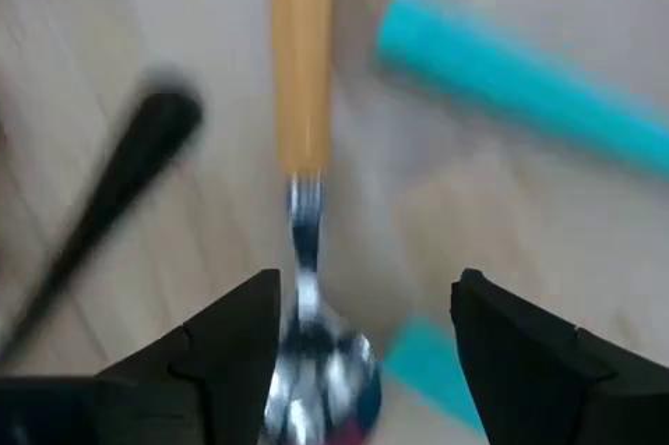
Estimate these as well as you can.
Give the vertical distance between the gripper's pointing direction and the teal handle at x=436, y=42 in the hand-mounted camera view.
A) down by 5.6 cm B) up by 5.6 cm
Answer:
B
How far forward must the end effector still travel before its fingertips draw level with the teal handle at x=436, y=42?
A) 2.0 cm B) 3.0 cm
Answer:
B
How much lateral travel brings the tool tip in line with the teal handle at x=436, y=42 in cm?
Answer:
right by 1.9 cm
